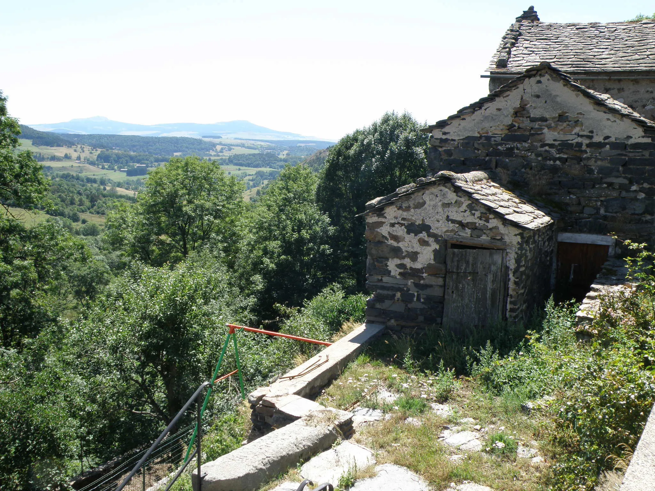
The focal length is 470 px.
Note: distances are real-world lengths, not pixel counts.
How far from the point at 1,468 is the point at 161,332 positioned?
14.3 ft

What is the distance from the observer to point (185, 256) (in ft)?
83.8

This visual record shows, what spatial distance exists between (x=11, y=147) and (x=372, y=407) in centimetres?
1630

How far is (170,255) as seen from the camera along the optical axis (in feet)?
84.6

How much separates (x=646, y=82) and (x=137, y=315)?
1323 centimetres

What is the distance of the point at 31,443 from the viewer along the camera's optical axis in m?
11.1

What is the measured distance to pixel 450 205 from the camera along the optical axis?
294 inches

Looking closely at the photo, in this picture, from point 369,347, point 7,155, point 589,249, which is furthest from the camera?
point 7,155

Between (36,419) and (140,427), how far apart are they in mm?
3291

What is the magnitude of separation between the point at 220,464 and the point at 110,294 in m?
16.1

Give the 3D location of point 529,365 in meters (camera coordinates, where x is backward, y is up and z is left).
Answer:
(-5.78, -1.47, -2.47)

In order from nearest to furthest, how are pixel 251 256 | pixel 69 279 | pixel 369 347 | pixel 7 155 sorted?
pixel 369 347, pixel 7 155, pixel 251 256, pixel 69 279

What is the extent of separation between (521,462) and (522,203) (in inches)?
205

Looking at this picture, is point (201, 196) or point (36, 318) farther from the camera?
point (201, 196)

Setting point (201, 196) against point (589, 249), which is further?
point (201, 196)

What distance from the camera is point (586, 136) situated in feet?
29.7

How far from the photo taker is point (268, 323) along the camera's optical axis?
76.5ft

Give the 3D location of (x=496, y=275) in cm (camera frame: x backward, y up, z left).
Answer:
(-738, -47, -264)

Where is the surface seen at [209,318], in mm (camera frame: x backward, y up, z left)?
(-13320, -2053, 3335)

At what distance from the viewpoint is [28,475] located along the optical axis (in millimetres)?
10969

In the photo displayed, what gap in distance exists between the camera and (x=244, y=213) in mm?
29766

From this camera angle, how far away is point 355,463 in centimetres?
432

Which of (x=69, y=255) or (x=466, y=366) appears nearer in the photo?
(x=466, y=366)
